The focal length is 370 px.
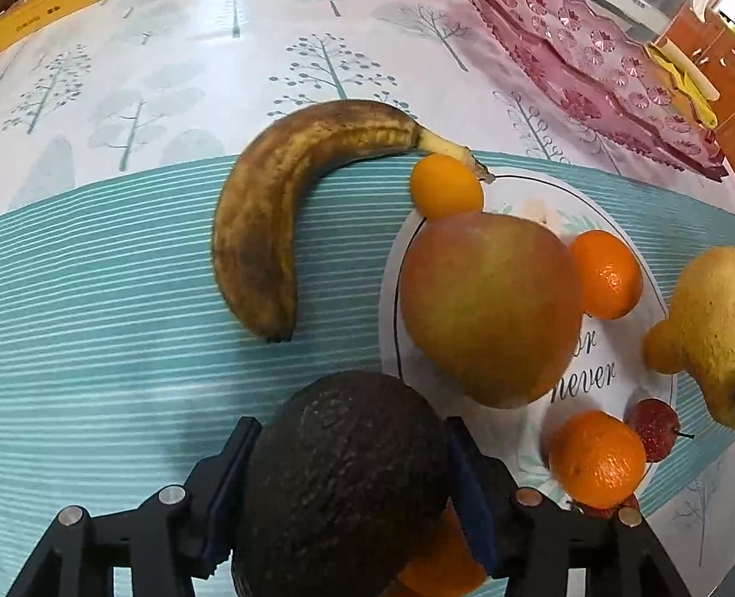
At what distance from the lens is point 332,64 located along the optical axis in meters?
0.205

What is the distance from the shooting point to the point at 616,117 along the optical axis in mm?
156

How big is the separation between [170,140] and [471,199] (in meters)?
0.157

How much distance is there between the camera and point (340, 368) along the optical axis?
139 mm

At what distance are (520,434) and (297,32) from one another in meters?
0.293

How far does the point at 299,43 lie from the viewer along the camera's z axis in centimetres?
21.1

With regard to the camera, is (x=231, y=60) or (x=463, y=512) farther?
(x=231, y=60)

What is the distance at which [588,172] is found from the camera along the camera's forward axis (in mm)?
214

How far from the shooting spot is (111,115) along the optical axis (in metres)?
0.167

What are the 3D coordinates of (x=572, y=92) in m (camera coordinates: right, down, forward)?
(0.127, -0.130, 0.174)

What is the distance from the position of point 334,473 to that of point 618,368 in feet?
0.563

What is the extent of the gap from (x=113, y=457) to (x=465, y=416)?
146 millimetres

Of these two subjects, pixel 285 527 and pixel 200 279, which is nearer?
pixel 285 527

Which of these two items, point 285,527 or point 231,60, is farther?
point 231,60

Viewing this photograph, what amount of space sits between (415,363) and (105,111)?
240 mm

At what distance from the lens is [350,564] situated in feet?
0.204

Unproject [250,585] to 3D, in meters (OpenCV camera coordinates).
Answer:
(-0.025, 0.063, 0.059)

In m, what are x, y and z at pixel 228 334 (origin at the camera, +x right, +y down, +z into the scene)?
(-0.054, 0.014, 0.136)

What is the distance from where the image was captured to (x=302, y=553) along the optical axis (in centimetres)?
6.0

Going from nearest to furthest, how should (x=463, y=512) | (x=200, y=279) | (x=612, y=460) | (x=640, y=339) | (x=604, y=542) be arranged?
(x=604, y=542), (x=463, y=512), (x=612, y=460), (x=200, y=279), (x=640, y=339)

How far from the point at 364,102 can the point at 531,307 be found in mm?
126

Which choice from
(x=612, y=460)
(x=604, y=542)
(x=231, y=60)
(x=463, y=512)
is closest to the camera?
(x=604, y=542)

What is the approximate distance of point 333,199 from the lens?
0.165 meters
